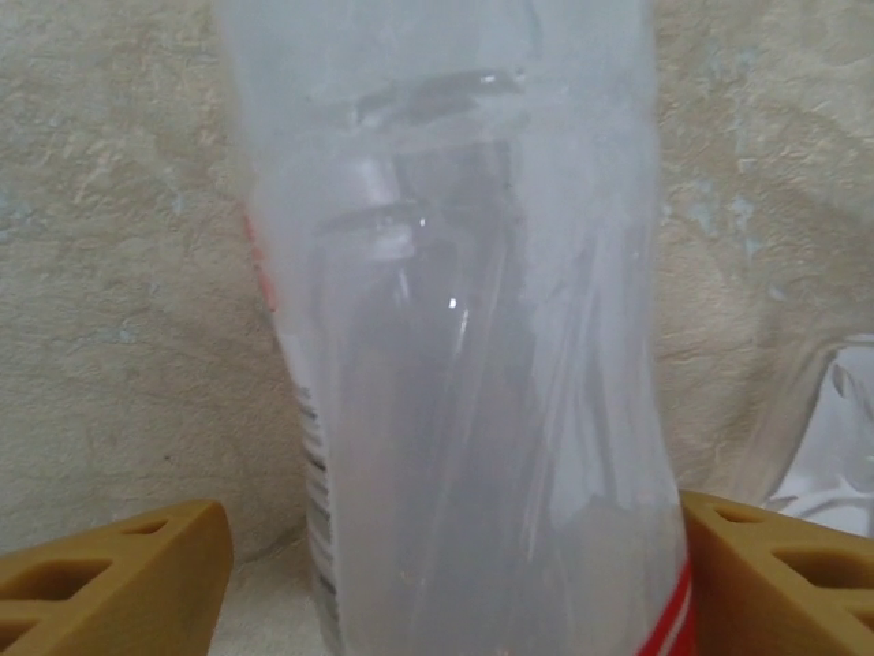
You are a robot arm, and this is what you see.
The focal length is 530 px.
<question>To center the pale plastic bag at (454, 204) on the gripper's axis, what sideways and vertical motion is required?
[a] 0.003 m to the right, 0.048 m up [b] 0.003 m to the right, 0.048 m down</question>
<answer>[a]</answer>
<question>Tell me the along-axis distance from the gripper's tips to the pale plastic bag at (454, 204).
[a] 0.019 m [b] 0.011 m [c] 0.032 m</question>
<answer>[c]</answer>
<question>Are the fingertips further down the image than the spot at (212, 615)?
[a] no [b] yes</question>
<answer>[a]</answer>
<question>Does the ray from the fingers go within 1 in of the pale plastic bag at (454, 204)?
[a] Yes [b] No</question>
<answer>[b]</answer>
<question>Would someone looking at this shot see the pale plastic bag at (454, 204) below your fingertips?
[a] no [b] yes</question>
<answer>[a]</answer>
